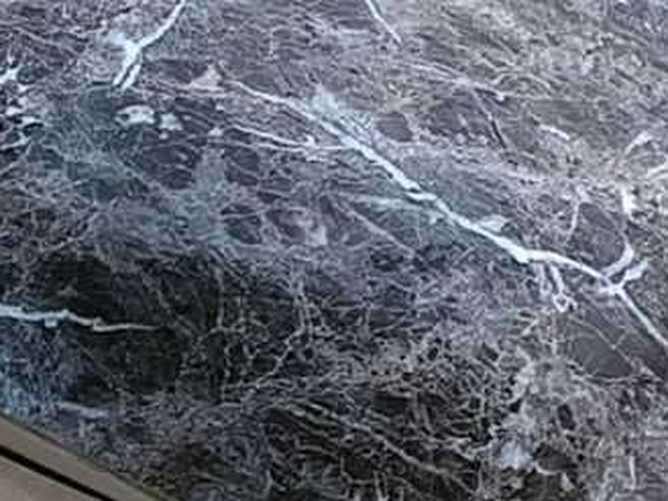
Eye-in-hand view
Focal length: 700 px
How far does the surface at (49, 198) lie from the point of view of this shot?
25.9 cm

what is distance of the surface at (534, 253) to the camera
28.5 cm

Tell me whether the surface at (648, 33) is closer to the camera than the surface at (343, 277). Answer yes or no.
no

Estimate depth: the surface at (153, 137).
28.1 cm

